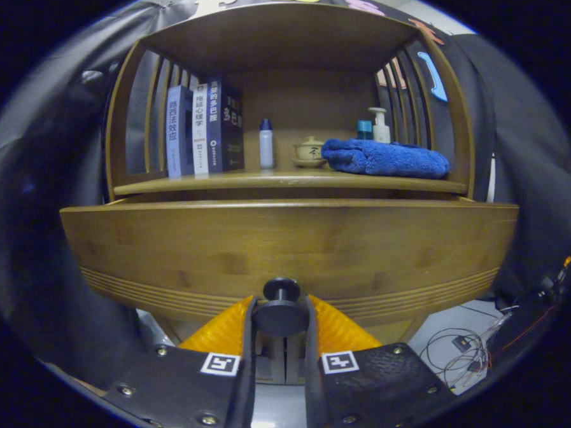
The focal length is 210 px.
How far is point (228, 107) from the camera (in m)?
0.405
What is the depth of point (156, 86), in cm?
27.5
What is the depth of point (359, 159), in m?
0.247
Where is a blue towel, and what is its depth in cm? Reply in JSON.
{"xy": [356, 156], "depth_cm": 25.2}
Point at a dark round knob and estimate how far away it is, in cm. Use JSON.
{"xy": [282, 289], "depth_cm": 13.9}
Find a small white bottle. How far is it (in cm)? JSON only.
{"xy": [265, 135], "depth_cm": 43.6}
